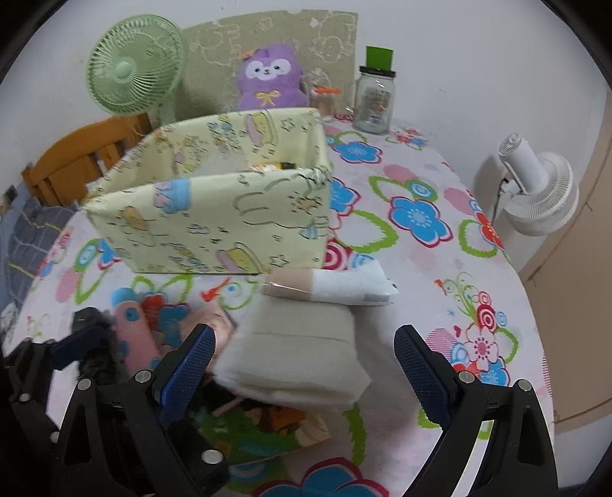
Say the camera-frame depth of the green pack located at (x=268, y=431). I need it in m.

I'd estimate 0.103 m.

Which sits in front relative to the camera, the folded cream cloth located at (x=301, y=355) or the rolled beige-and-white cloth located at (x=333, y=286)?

It's the folded cream cloth.

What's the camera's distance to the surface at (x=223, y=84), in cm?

It's roughly 43.4 cm from the lens.

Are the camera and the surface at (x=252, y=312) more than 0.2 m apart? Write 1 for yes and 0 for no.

0

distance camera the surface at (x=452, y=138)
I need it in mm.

The surface at (x=452, y=138) sits about 501 mm away.

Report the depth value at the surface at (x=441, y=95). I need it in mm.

That's 411 mm.

